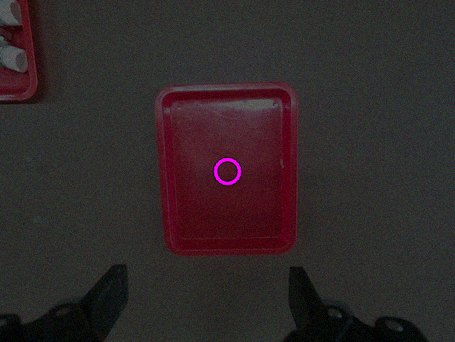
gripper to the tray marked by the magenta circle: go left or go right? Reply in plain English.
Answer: Looks like right.
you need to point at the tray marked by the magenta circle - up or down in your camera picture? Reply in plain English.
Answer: In the picture, up.
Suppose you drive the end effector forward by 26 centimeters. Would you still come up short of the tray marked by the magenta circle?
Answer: Yes.
